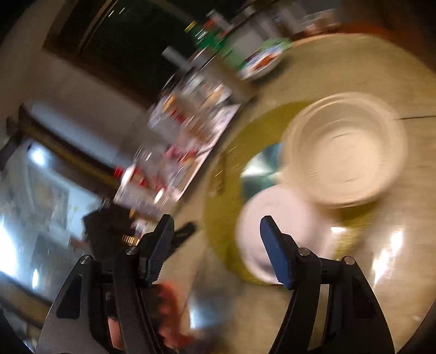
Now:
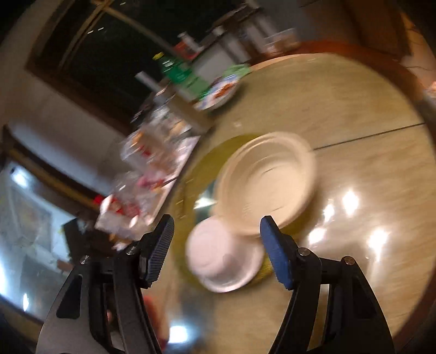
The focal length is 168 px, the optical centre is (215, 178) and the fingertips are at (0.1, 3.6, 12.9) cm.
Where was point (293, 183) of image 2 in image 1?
[370, 154]
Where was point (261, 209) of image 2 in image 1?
[330, 179]
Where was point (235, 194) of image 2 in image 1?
[302, 159]
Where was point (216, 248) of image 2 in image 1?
[289, 220]
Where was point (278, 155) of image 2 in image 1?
[351, 119]
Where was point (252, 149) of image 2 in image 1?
[322, 108]
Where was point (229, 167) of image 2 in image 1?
[296, 126]
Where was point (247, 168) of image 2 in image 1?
[314, 132]
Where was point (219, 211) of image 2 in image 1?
[288, 178]
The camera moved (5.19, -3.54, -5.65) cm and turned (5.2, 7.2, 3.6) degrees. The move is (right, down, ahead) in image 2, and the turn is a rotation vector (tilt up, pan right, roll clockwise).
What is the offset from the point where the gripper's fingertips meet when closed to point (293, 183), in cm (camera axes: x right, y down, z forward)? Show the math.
Match in image 1: (370, 154)
Lens distortion: too large to triangulate
Depth by eye ≈ 21.7 cm
Right of the camera ≈ 10.9 cm
Down from the camera ≈ 0.8 cm
Offset = (right, down, depth) - fingertips = (10.9, 0.8, 21.7) - (0.1, 3.6, 12.9) = (10.8, -2.8, 8.8) cm
If I closed now, would that point be between the fingertips? no
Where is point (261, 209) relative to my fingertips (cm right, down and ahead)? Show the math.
Match in image 1: (330, 179)
Lens distortion: too large to triangulate
Depth by eye ≈ 23.4 cm
Right of the camera ≈ 6.6 cm
Down from the camera ≈ 4.6 cm
Offset = (right, down, depth) - fingertips = (6.6, 4.6, 23.4) - (0.1, 3.6, 12.9) = (6.5, 1.0, 10.5) cm
If I closed now, would that point be between the fingertips? no
